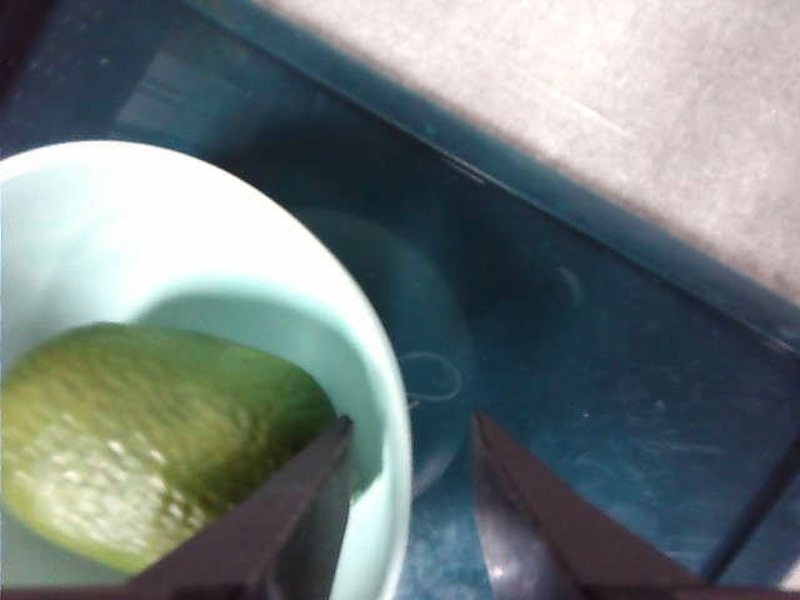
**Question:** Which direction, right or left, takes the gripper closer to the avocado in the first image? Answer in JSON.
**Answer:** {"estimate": "left"}

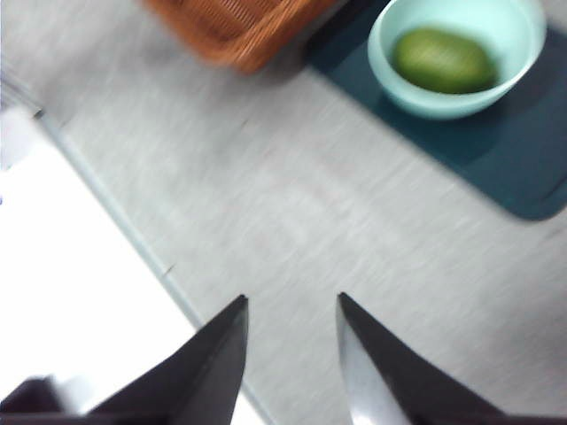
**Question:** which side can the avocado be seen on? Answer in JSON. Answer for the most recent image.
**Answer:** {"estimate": "right"}

